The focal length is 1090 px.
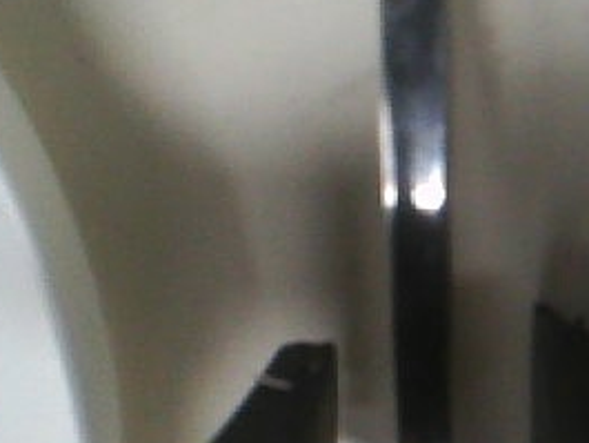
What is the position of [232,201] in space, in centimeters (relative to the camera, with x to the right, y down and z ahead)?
(-0.7, -0.2, 13.2)

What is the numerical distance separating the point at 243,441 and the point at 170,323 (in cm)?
4.9

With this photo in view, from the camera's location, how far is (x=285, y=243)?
0.132 meters

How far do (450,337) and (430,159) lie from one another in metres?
0.022

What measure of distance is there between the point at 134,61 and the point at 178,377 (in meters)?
0.041

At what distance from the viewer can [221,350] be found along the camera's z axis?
0.140m

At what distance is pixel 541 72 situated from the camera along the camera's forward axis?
0.117 metres

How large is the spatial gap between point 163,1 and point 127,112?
1.4cm

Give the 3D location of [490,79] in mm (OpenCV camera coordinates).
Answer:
(22, -16, 119)

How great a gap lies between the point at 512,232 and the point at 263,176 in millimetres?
30

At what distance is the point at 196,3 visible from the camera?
126 millimetres

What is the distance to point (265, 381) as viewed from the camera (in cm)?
10.4

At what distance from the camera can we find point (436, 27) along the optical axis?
11.7 cm

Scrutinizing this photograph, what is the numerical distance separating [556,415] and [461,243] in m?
0.029

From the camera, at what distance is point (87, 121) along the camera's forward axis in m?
0.135

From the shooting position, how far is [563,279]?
0.407 ft

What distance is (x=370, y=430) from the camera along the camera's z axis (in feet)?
0.451

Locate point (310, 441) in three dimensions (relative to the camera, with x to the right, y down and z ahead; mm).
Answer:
(1, 19, 96)
